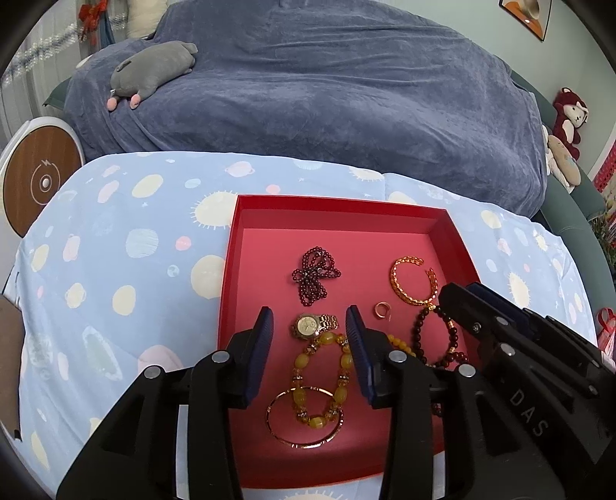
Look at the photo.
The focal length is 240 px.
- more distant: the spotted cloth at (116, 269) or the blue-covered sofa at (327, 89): blue-covered sofa
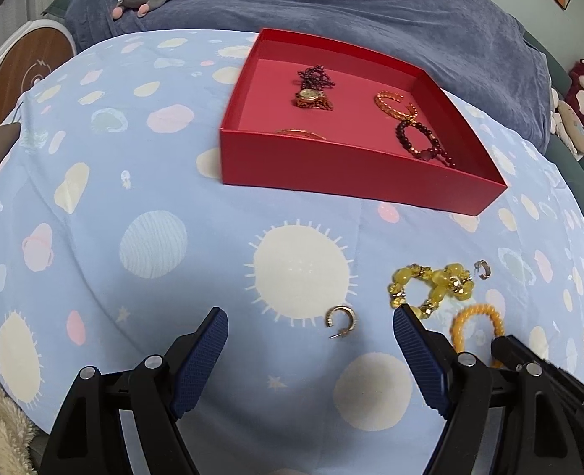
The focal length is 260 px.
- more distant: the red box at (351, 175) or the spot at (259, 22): spot at (259, 22)
